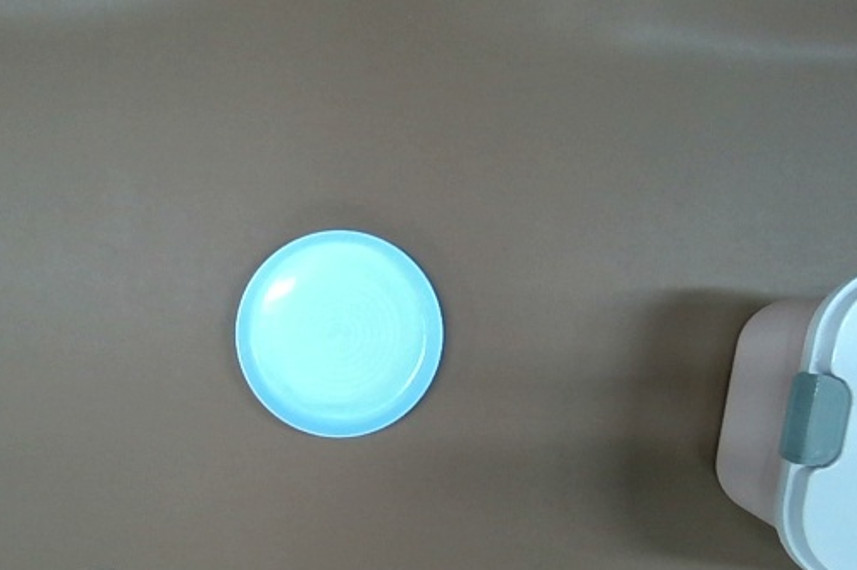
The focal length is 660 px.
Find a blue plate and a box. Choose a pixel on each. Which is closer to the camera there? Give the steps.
Blue plate: at (338, 333), depth ≈ 60.7 cm
Box: at (845, 441), depth ≈ 46.3 cm
Comparison: 46.3 < 60.7
Closer: box
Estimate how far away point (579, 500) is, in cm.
62.5
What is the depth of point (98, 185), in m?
0.60
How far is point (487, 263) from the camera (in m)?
0.61
